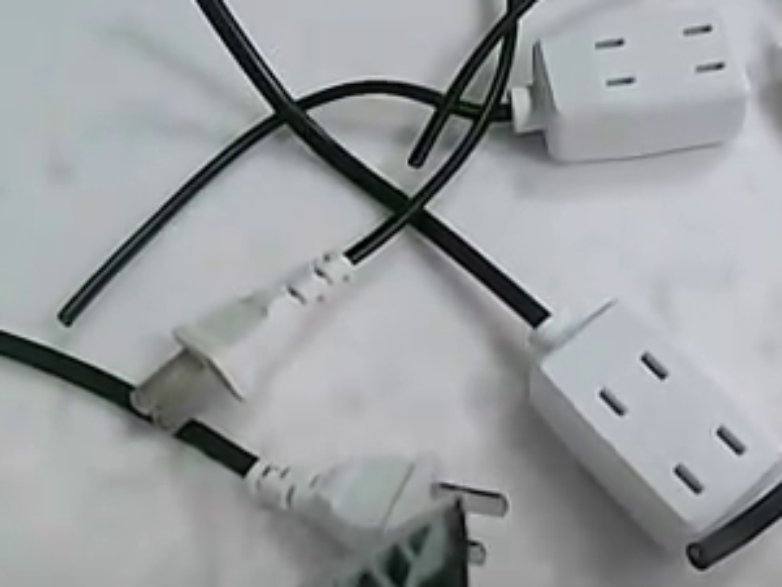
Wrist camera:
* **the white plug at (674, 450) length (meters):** 0.05
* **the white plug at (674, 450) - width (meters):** 0.03
